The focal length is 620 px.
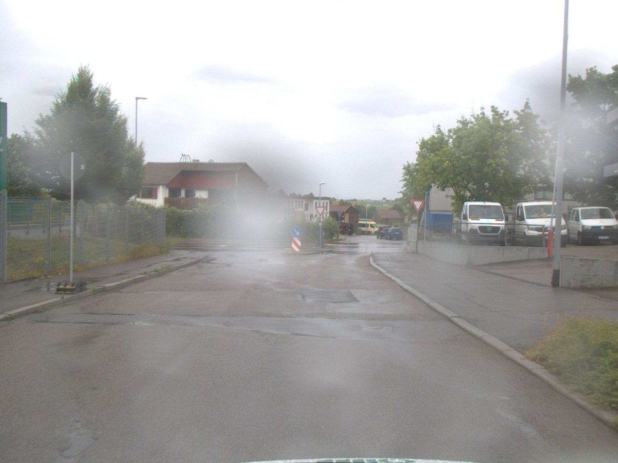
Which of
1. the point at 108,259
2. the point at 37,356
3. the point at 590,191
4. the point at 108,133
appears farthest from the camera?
the point at 590,191

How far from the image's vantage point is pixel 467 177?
36674mm

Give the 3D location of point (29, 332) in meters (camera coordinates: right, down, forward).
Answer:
(-4.10, 1.41, 9.34)

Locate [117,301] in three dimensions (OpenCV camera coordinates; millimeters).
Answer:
(-4007, 1409, 13291)

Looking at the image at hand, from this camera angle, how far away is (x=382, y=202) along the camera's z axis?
3975cm

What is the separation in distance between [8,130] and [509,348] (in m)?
32.1

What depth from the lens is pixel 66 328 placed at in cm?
967

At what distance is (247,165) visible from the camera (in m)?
74.9

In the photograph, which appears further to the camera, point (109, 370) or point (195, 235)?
point (195, 235)

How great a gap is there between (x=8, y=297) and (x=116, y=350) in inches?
250

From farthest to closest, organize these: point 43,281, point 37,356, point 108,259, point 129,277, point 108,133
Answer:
point 108,133
point 108,259
point 129,277
point 43,281
point 37,356

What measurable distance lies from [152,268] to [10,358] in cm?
1428

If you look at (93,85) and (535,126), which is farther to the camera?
(535,126)

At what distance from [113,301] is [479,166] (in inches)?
1092

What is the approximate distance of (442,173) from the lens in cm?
3765

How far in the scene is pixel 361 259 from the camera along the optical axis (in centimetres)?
3056

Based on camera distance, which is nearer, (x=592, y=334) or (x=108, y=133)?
(x=592, y=334)

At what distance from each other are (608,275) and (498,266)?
872 cm

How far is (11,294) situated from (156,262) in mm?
11326

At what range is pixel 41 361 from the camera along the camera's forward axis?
7327 millimetres

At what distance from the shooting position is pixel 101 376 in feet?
21.5

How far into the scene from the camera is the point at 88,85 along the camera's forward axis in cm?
2776

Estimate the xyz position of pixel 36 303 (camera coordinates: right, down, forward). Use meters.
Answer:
(-5.18, 1.31, 12.12)
